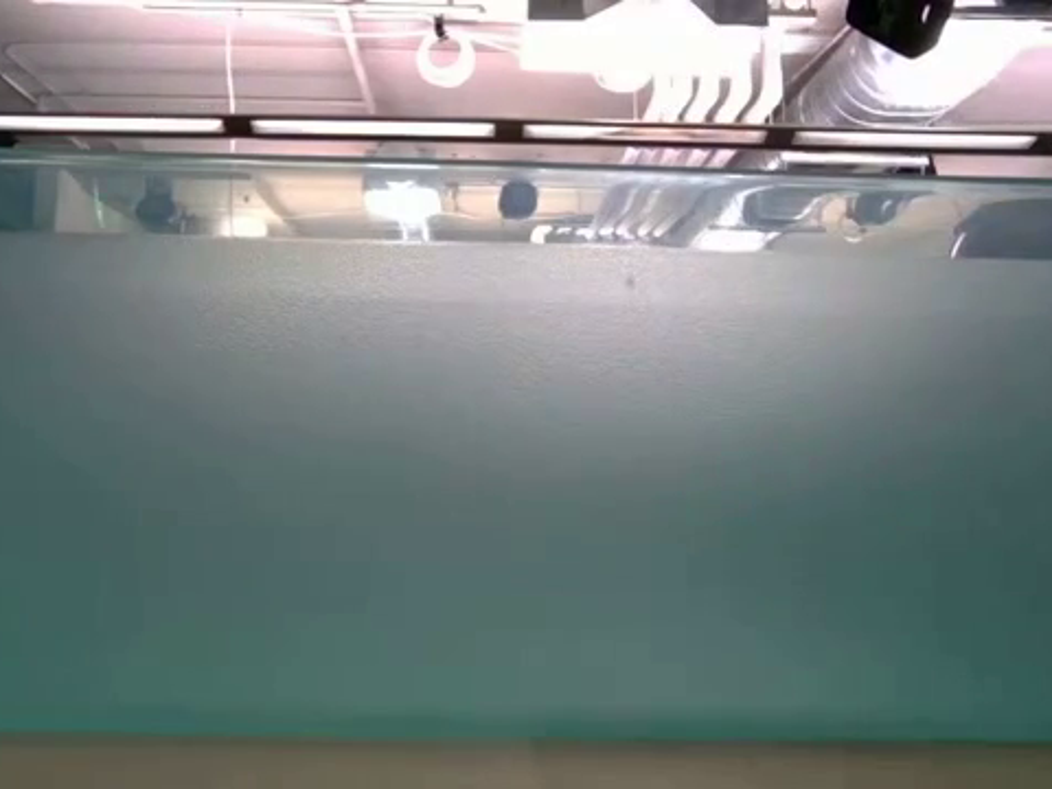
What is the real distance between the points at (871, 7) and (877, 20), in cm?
1.6
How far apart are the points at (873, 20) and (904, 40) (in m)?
0.022
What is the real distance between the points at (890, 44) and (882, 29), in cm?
1.0
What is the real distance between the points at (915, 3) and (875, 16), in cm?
1.9
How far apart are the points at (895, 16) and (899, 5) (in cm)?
0.6
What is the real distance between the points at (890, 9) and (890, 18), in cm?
0.6
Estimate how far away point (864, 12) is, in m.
0.415
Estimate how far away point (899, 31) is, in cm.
40.2
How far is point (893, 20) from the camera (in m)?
0.403
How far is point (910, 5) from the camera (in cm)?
39.8
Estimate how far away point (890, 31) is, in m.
0.402
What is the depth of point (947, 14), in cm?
37.9
